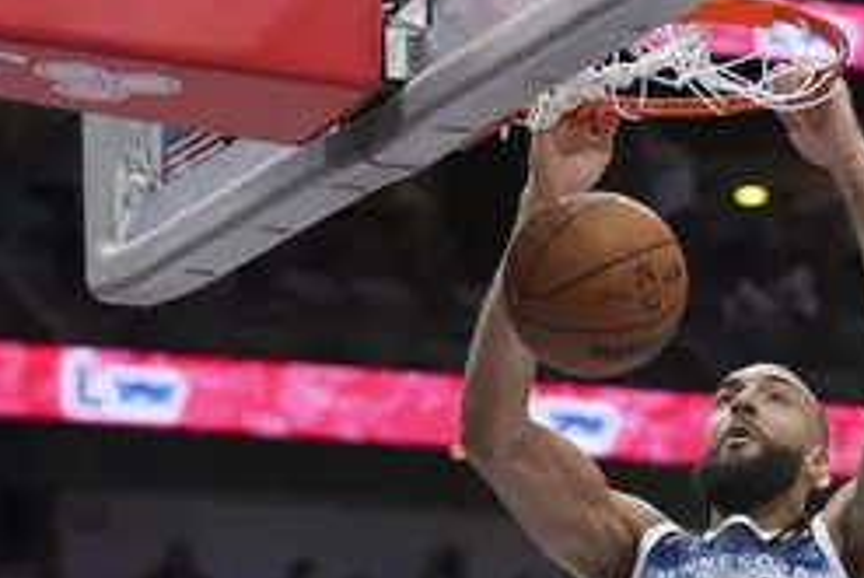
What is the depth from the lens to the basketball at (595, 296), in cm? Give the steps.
Opposite edges: (595, 190), (595, 379)
Physical span across the line of sight ≈ 27.6 cm
Apparent span = 379 − 190 = 189 px
Focal length ≈ 3620 px
Distance = focal length × physical span / apparent span = 3620 × 27.6 / 189 = 528.6 cm
